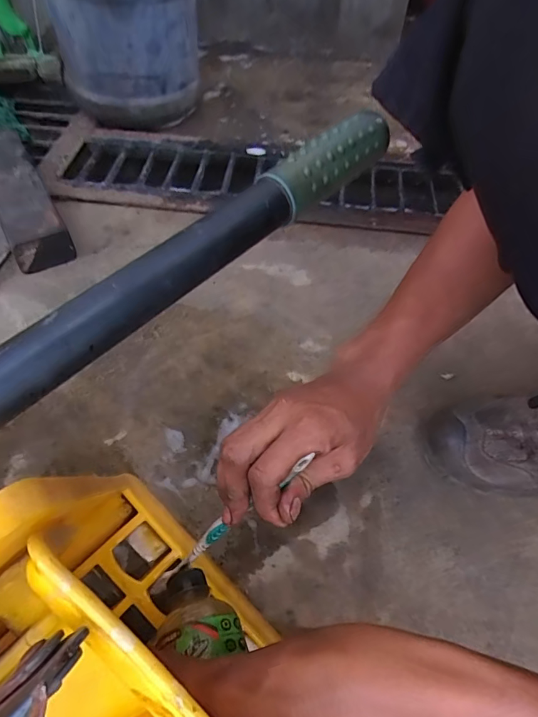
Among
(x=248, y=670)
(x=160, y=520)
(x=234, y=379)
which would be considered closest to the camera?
(x=248, y=670)

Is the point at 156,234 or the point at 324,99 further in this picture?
the point at 324,99

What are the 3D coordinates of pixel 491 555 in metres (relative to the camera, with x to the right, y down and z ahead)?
(0.216, 0.193, 0.409)

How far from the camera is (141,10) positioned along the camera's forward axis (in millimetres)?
734

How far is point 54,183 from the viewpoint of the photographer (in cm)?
72.7

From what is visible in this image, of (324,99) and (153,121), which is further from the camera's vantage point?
(324,99)

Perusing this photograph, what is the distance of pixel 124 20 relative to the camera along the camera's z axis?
28.89 inches

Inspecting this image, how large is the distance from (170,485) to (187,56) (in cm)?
82.7

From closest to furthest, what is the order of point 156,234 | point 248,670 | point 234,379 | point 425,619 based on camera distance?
1. point 248,670
2. point 425,619
3. point 234,379
4. point 156,234

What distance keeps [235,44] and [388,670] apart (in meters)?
1.40

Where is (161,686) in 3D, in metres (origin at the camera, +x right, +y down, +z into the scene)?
(-0.034, 0.104, 0.128)

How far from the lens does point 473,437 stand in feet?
1.39

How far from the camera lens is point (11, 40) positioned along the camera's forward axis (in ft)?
3.07

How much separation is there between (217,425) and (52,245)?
1.203ft

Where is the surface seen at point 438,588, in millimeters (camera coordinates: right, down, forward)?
(159, 217, 391)

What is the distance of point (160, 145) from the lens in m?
0.84

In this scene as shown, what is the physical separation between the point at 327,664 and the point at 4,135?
2.887 feet

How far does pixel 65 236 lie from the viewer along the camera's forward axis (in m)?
0.61

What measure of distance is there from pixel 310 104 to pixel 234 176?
1.111 ft

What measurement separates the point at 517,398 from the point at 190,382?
1.188 feet

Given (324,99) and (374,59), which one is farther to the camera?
(374,59)

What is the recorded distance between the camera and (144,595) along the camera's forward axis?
1.031 feet

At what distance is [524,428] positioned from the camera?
0.43m
